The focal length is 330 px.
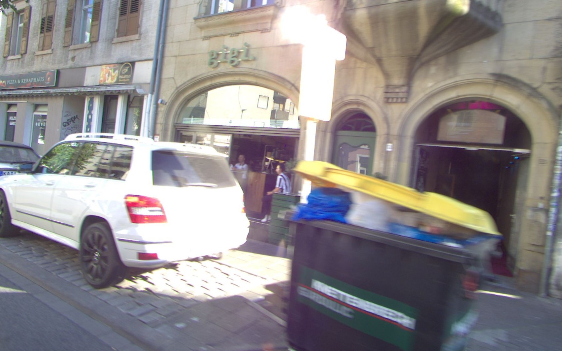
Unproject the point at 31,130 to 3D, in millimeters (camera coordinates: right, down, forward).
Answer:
(-10998, -1913, 14390)

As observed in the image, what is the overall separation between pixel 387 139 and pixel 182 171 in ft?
14.1

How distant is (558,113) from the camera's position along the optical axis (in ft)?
16.9

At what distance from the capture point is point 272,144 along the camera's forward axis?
10.5m

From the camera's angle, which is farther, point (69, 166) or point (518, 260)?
point (518, 260)

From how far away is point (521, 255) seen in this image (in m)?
5.35

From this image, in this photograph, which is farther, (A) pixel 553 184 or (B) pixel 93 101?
(B) pixel 93 101

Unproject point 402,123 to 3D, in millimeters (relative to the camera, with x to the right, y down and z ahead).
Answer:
(2366, -960, 6327)

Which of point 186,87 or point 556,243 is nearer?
point 556,243

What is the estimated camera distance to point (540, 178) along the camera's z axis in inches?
211

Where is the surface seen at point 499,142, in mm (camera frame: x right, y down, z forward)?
(4146, -607, 6174)

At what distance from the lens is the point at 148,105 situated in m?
9.84

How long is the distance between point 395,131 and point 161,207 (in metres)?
4.71

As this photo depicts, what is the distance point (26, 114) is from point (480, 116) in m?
17.0

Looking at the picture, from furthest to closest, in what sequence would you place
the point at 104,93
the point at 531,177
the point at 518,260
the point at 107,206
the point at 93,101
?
the point at 93,101 > the point at 104,93 > the point at 518,260 > the point at 531,177 > the point at 107,206

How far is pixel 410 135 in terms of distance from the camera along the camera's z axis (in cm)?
639

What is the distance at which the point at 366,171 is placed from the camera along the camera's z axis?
23.0ft

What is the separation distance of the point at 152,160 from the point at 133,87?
7644 mm

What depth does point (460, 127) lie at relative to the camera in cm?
652

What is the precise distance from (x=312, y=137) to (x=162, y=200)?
4.44 metres

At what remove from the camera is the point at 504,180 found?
13.0 m

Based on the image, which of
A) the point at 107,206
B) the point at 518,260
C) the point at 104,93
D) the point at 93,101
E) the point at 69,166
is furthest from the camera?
the point at 93,101

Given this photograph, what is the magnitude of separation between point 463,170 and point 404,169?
9389mm
